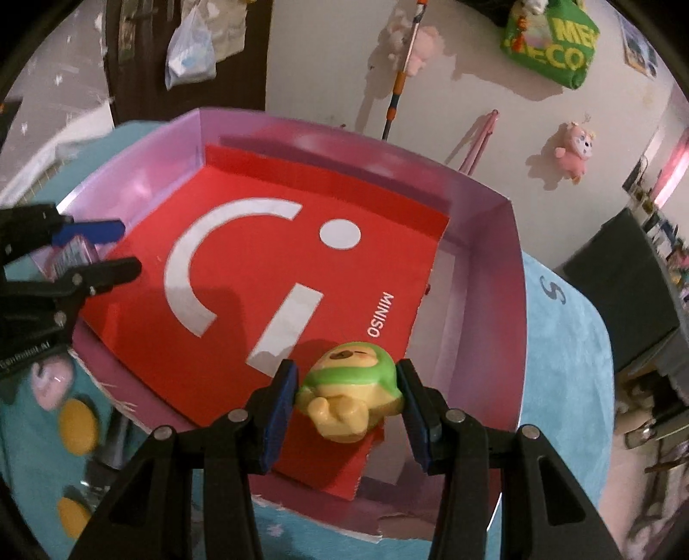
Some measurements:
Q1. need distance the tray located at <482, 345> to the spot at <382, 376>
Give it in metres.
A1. 0.078 m

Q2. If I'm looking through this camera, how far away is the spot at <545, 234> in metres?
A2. 1.005 m

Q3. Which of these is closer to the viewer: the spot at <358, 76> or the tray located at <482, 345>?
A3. The tray located at <482, 345>

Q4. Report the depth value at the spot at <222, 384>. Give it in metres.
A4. 0.134 m

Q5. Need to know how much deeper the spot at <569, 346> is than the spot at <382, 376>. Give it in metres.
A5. 0.092 m

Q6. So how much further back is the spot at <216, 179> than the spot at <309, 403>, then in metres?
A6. 0.134 m

